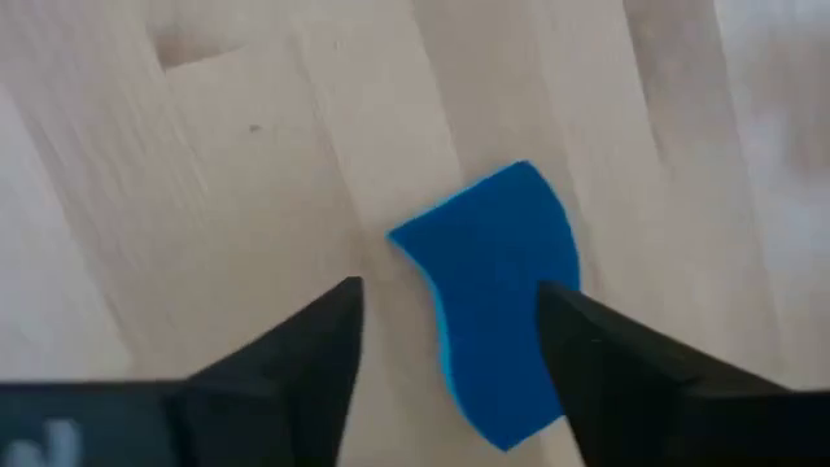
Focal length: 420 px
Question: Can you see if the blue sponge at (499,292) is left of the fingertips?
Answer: No.

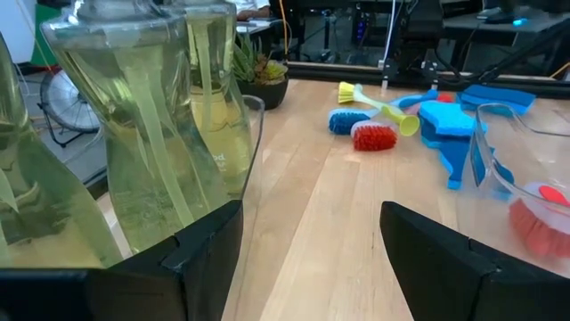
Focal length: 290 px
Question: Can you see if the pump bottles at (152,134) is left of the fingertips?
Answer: Yes.

